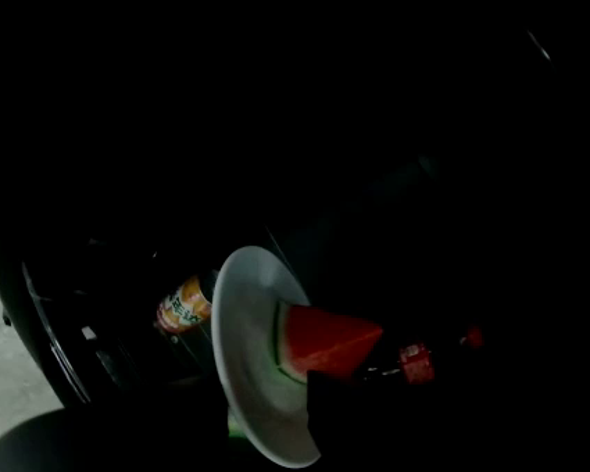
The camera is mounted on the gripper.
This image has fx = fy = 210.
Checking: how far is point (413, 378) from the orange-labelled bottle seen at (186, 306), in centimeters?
27.7 cm
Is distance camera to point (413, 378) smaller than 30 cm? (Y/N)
Y
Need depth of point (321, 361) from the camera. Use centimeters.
11.6 cm
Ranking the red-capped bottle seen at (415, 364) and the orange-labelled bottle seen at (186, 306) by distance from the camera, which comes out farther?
the orange-labelled bottle
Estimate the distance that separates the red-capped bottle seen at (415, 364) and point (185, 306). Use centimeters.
27.7 cm
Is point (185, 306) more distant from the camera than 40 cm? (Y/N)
N
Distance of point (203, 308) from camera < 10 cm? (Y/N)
N
